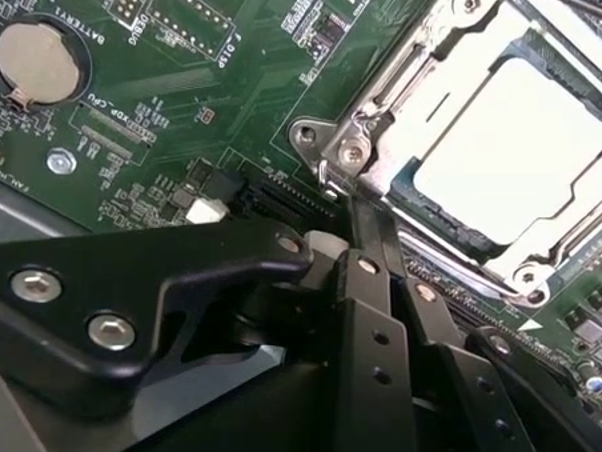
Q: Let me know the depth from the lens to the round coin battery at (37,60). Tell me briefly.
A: The round coin battery at (37,60) sits about 138 mm away.
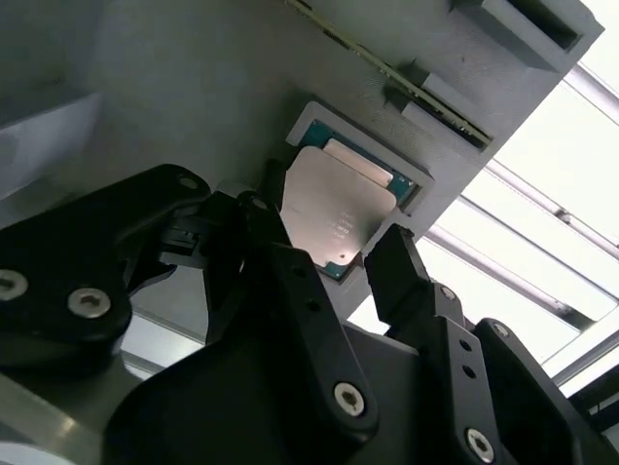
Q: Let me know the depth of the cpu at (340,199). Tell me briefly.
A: The cpu at (340,199) sits about 148 mm away.
